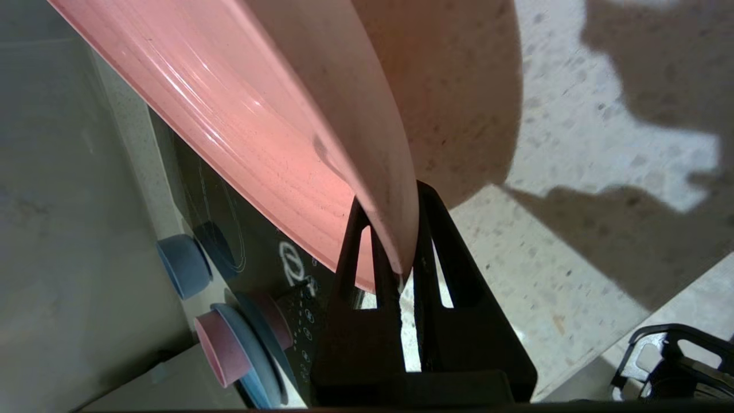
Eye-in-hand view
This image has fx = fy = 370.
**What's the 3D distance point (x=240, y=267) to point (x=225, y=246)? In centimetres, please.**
3.9

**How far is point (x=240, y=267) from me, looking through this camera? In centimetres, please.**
45.1

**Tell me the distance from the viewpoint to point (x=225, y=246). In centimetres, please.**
47.0

